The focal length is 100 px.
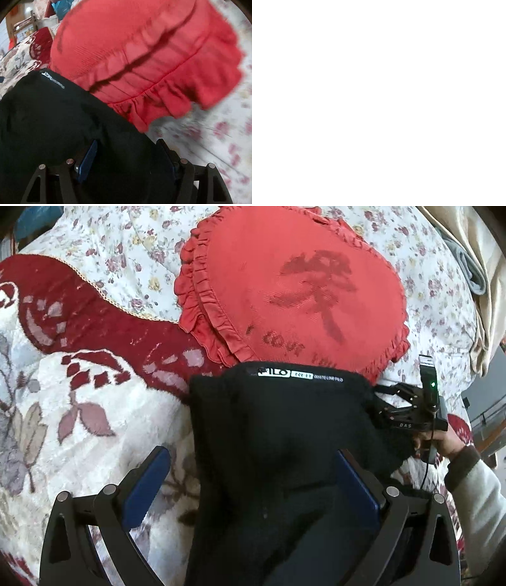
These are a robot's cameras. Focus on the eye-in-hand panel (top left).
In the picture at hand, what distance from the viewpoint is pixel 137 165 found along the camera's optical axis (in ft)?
0.33

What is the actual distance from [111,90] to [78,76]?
5.0 centimetres

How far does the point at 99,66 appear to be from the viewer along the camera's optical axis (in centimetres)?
9.6

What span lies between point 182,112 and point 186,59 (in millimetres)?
54

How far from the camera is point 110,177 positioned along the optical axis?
0.290ft

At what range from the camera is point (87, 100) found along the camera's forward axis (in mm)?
116

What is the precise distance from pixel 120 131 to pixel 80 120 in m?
0.05

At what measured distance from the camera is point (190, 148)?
0.14 meters

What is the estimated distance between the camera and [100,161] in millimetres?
98

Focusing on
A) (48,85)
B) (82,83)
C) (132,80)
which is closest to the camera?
(132,80)

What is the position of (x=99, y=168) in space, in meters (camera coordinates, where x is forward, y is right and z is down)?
(0.093, -0.029, 0.072)

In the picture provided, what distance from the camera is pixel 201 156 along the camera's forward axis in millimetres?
123

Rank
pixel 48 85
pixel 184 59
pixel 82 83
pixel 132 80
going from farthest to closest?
pixel 48 85 → pixel 82 83 → pixel 132 80 → pixel 184 59

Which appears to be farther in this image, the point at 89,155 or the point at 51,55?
the point at 51,55

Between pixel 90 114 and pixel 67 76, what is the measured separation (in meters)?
0.07

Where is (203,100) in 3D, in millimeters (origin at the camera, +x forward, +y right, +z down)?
(74, 69, -3)

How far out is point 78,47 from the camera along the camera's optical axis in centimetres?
10.8

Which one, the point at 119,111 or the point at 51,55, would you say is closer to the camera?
the point at 119,111

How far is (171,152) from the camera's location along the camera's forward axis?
8.2 centimetres

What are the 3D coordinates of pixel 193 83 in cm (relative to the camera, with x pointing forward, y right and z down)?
(7.4, 5.7, -1.7)

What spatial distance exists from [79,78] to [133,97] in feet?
0.23

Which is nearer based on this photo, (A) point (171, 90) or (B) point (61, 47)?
(A) point (171, 90)
